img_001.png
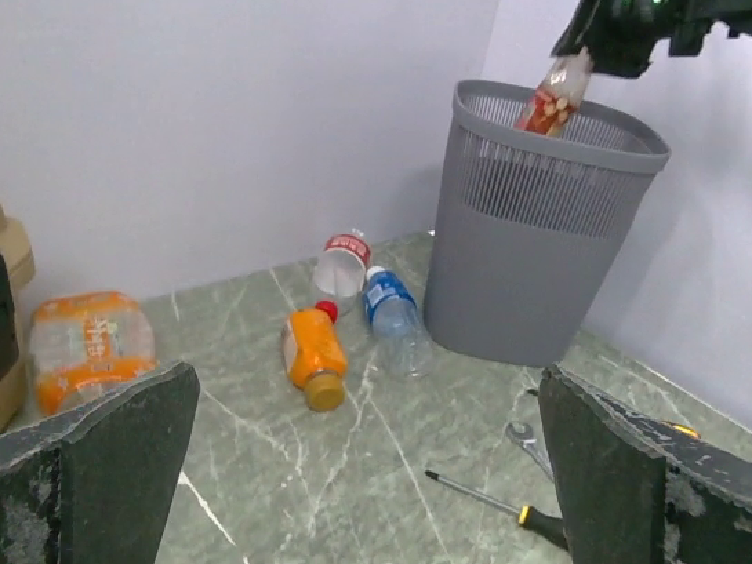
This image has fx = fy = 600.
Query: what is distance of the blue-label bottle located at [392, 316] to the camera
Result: 75.1 centimeters
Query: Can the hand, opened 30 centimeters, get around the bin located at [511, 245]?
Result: yes
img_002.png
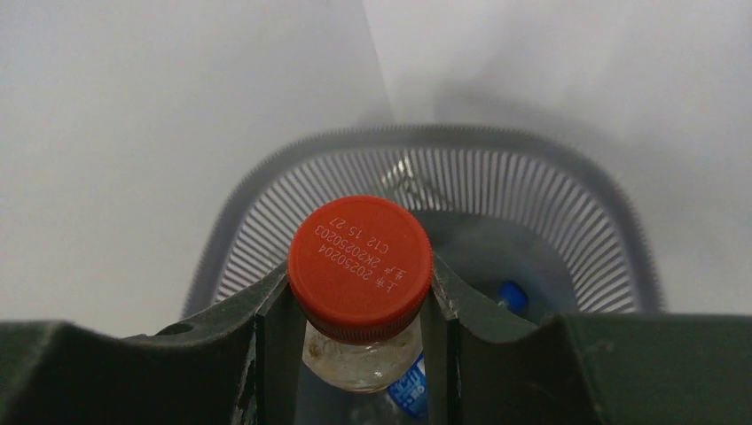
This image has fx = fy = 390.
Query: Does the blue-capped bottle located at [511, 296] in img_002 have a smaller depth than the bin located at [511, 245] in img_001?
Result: yes
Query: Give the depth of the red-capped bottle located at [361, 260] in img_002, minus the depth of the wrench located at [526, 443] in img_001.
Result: -55.1 centimeters
